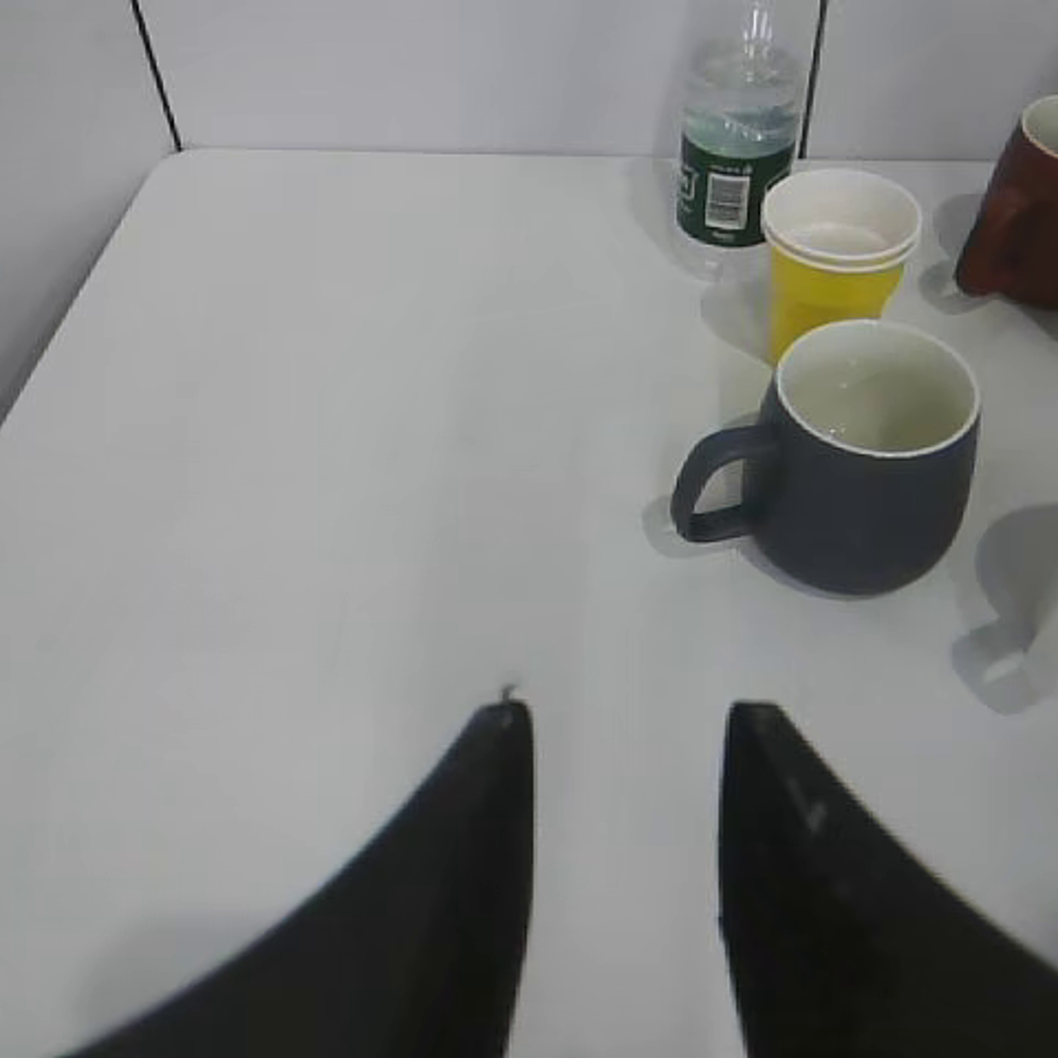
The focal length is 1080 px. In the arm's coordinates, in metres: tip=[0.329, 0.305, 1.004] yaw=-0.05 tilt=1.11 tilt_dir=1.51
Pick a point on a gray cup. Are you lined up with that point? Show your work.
Gray cup: pixel (867, 452)
Spot straight below the gripper: below the image
Error right in the image ≈ 0.095 m
Error up in the image ≈ 0.216 m
Image right, in the arm's axes = (cos(yaw), sin(yaw)) = (cos(-0.05), sin(-0.05)) = (0.999, -0.050)
Image up, in the arm's axes = (-sin(yaw), cos(yaw)) = (0.050, 0.999)
Move = error right * image right + error up * image up = 0.095 * (0.999, -0.050) + 0.216 * (0.050, 0.999) = (0.106, 0.211) m
Goal = tip + move = (0.329, 0.305) + (0.106, 0.211) = (0.435, 0.516) m
Length of the move = sqrt(0.106^2 + 0.211^2) = 0.236 m
Lined up (within 0.02 m)? 0.236 >= 0.02, so no
